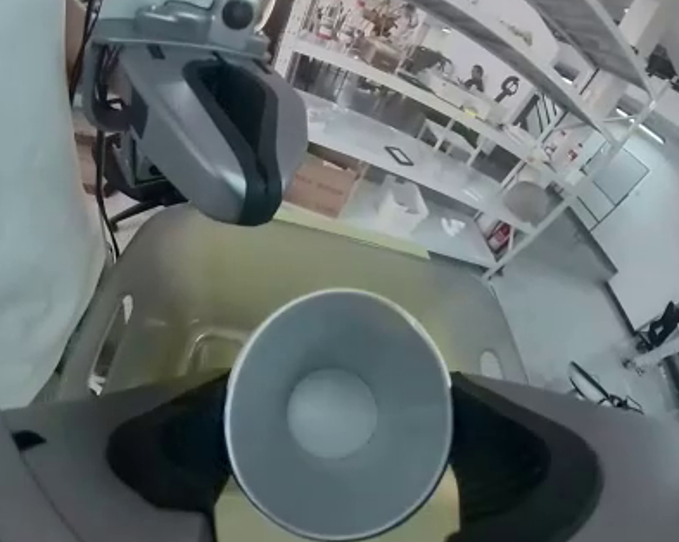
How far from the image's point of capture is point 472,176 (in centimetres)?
175.1

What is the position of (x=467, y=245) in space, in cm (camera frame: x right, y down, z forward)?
(111.7, -20.7, 210.9)

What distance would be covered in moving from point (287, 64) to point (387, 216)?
107.0cm

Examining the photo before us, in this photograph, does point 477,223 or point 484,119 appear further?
point 477,223

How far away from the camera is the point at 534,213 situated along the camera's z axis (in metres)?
1.562

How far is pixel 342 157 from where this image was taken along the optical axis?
1.308 metres

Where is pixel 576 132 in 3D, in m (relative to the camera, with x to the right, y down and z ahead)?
(1.667, -0.942, 1.266)

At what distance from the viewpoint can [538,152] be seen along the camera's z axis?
4.192 ft

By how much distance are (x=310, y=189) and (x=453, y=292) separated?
4.034 ft

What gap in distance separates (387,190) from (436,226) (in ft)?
2.325

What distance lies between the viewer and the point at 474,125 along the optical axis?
111.4 centimetres

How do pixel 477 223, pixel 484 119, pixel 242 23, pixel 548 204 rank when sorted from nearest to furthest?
pixel 242 23 < pixel 484 119 < pixel 548 204 < pixel 477 223

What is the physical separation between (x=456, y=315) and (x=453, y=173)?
1613mm

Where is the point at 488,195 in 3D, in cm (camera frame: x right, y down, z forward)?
(107.2, -52.8, 165.4)

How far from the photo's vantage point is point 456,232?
86.14 inches

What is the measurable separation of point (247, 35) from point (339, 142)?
120.5 centimetres

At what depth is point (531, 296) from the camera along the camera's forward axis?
231.3cm

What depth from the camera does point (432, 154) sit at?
165.1 centimetres

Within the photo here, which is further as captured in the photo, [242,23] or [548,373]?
[548,373]

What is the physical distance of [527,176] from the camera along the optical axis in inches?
73.84

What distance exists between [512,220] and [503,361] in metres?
1.764

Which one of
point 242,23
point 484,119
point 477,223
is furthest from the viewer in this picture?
point 477,223

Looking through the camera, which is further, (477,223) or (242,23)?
(477,223)
